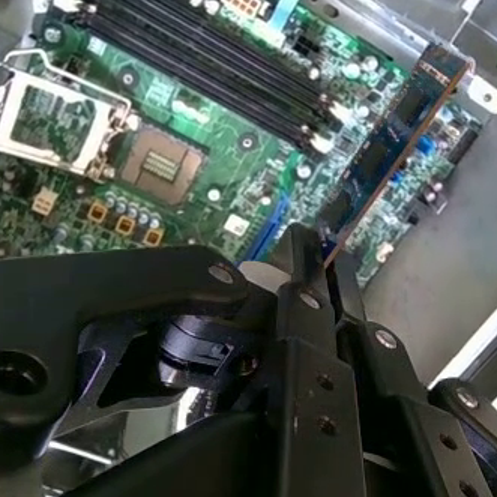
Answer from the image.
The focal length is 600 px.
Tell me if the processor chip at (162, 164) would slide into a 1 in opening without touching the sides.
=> No.
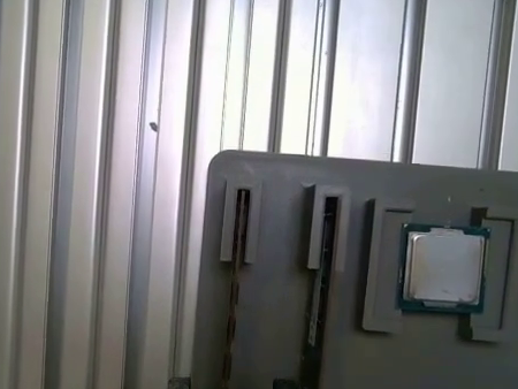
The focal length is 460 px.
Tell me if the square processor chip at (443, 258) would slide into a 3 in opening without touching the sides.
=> Yes.
